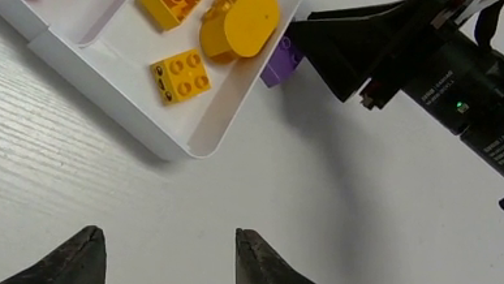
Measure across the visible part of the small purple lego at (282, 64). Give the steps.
Real size: about 3.9 cm
Edges: (270, 87), (293, 46)
Apparent size = sqrt((293 - 270)^2 + (87 - 46)^2) = 47 px
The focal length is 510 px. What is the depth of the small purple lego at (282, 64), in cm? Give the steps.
Depth = focal length * real size / apparent size = 510 * 3.9 / 47 = 42.3 cm
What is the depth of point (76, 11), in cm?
33.7
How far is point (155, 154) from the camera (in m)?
0.375
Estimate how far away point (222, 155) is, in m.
0.409
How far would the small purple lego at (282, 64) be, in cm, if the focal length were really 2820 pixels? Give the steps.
Depth = focal length * real size / apparent size = 2820 * 3.9 / 47 = 234.0 cm
